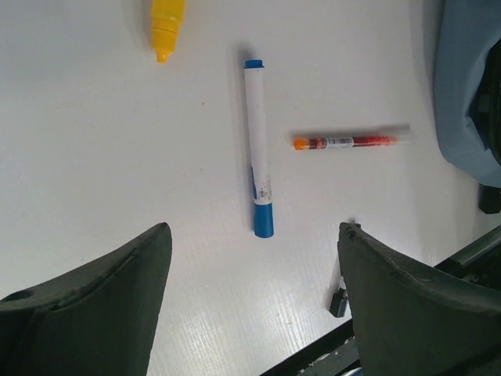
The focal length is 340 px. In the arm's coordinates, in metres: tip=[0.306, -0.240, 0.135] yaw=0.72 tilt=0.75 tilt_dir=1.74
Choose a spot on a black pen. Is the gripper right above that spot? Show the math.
Black pen: at (337, 294)
Spot straight below the gripper: (185, 175)
Gap right in the picture ~ 0.158 m
Gap up in the picture ~ -0.148 m
Picture right, in the arm's axes = (cos(yaw), sin(yaw)) = (cos(0.72), sin(0.72)) = (0.752, 0.659)
Picture up, in the arm's axes = (-sin(yaw), cos(yaw)) = (-0.659, 0.752)
Move = gap right * picture right + gap up * picture up = 0.158 * (0.752, 0.659) + (-0.148) * (-0.659, 0.752) = (0.216, -0.007) m
Target = tip + move = (0.306, -0.240) + (0.216, -0.007) = (0.522, -0.247) m
Distance to move = sqrt(0.216**2 + (-0.007)**2) = 0.216 m
Lined up (within 0.02 m)? 0.216 >= 0.02, so no
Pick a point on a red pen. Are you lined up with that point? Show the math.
Red pen: at (351, 141)
Spot straight below the gripper: (185, 175)
Gap right in the picture ~ 0.152 m
Gap up in the picture ~ 0.018 m
Picture right, in the arm's axes = (cos(yaw), sin(yaw)) = (cos(0.72), sin(0.72)) = (0.752, 0.659)
Picture up, in the arm's axes = (-sin(yaw), cos(yaw)) = (-0.659, 0.752)
Move = gap right * picture right + gap up * picture up = 0.152 * (0.752, 0.659) + 0.018 * (-0.659, 0.752) = (0.102, 0.114) m
Target = tip + move = (0.306, -0.240) + (0.102, 0.114) = (0.408, -0.126) m
Distance to move = sqrt(0.102**2 + 0.114**2) = 0.153 m
Lined up (within 0.02 m)? 0.153 >= 0.02, so no
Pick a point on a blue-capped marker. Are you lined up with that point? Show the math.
Blue-capped marker: at (258, 149)
Spot straight below the gripper: (185, 175)
Gap right in the picture ~ 0.057 m
Gap up in the picture ~ 0.018 m
Picture right, in the arm's axes = (cos(yaw), sin(yaw)) = (cos(0.72), sin(0.72)) = (0.752, 0.659)
Picture up, in the arm's axes = (-sin(yaw), cos(yaw)) = (-0.659, 0.752)
Move = gap right * picture right + gap up * picture up = 0.057 * (0.752, 0.659) + 0.018 * (-0.659, 0.752) = (0.031, 0.051) m
Target = tip + move = (0.306, -0.240) + (0.031, 0.051) = (0.337, -0.189) m
Distance to move = sqrt(0.031**2 + 0.051**2) = 0.060 m
Lined up (within 0.02 m)? 0.060 >= 0.02, so no
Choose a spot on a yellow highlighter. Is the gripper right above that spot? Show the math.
Yellow highlighter: at (167, 24)
Spot straight below the gripper: (185, 175)
Gap right in the picture ~ -0.010 m
Gap up in the picture ~ 0.102 m
Picture right, in the arm's axes = (cos(yaw), sin(yaw)) = (cos(0.72), sin(0.72)) = (0.752, 0.659)
Picture up, in the arm's axes = (-sin(yaw), cos(yaw)) = (-0.659, 0.752)
Move = gap right * picture right + gap up * picture up = -0.010 * (0.752, 0.659) + 0.102 * (-0.659, 0.752) = (-0.075, 0.070) m
Target = tip + move = (0.306, -0.240) + (-0.075, 0.070) = (0.231, -0.170) m
Distance to move = sqrt((-0.075)**2 + 0.070**2) = 0.103 m
Lined up (within 0.02 m)? 0.103 >= 0.02, so no
